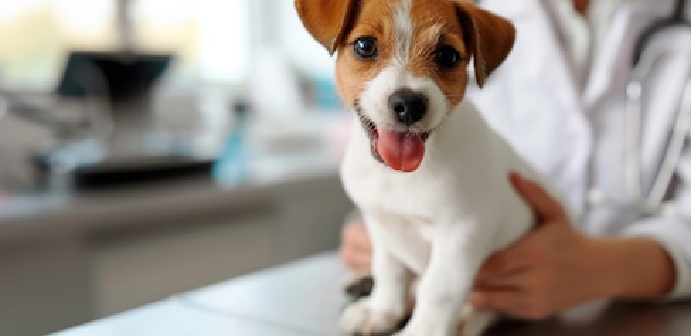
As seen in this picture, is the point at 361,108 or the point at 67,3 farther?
the point at 67,3

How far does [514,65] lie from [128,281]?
0.83 metres

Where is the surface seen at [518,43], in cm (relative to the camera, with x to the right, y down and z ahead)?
(23, -17, 101)

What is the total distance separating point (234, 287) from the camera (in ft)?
2.76

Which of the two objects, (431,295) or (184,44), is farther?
(184,44)

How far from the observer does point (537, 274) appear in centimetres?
66

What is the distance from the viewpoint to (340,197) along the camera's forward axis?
1.80 meters

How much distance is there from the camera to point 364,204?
600mm

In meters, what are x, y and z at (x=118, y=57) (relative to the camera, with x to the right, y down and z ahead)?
(-0.44, -0.21, 1.44)

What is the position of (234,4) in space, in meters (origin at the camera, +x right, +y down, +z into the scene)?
(-0.39, -0.56, 2.57)

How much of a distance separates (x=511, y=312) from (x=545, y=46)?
42 cm

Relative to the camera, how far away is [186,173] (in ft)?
5.08

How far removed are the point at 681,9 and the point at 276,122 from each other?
146 cm

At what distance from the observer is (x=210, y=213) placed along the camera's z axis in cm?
149

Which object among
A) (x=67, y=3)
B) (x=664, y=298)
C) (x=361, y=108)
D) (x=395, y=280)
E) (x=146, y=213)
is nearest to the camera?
(x=361, y=108)

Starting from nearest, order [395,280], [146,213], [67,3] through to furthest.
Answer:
[395,280] → [146,213] → [67,3]

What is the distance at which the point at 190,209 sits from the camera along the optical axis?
1433mm

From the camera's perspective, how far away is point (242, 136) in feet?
6.74

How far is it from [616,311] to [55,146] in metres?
1.21

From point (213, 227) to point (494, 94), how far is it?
2.37 feet

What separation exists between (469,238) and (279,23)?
212 cm

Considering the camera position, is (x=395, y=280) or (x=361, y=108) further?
(x=395, y=280)

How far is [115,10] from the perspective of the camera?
1.46m
